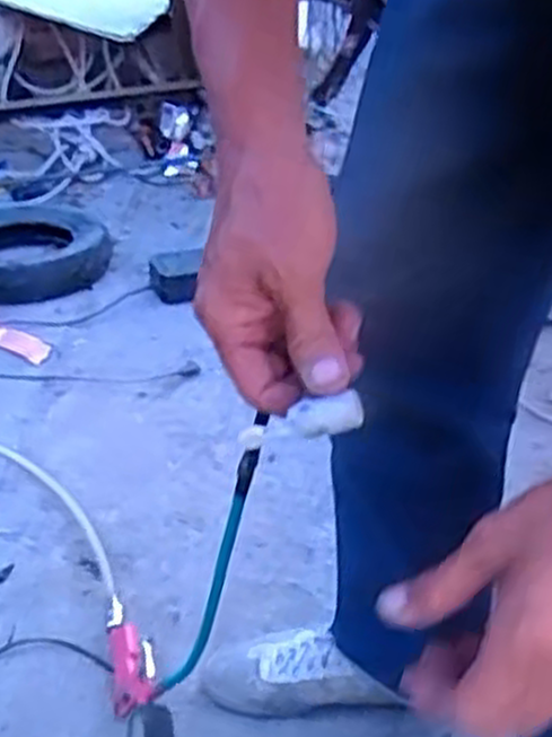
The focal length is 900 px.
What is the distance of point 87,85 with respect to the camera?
212.6 centimetres

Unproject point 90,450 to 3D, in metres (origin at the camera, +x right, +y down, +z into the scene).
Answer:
(-0.262, 0.119, 1.263)

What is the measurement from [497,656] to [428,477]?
395 mm

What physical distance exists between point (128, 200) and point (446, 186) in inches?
57.80

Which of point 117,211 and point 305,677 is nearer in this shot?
point 305,677

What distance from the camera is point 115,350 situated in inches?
58.08

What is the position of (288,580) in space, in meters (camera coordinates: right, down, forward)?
(0.015, 0.261, 1.075)

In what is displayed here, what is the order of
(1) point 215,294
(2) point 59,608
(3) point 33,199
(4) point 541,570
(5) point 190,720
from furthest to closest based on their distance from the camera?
(3) point 33,199, (2) point 59,608, (5) point 190,720, (1) point 215,294, (4) point 541,570

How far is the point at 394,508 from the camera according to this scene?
780 mm

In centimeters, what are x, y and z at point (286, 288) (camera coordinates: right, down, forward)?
(0.5, -3.7, 44.2)

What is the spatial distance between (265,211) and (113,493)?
806 millimetres

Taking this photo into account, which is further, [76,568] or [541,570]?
[76,568]

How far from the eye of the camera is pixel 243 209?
451mm

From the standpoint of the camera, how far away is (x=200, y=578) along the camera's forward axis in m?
1.047

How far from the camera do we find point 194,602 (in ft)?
3.330

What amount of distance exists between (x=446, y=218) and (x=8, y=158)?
5.076 ft

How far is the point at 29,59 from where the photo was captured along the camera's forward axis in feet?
6.851

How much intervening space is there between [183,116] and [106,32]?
0.848 feet

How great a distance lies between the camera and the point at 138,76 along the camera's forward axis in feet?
7.102

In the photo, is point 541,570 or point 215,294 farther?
point 215,294

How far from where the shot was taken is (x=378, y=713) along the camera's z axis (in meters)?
0.893

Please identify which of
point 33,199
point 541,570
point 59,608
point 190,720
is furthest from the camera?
point 33,199

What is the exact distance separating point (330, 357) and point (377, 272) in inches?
9.06
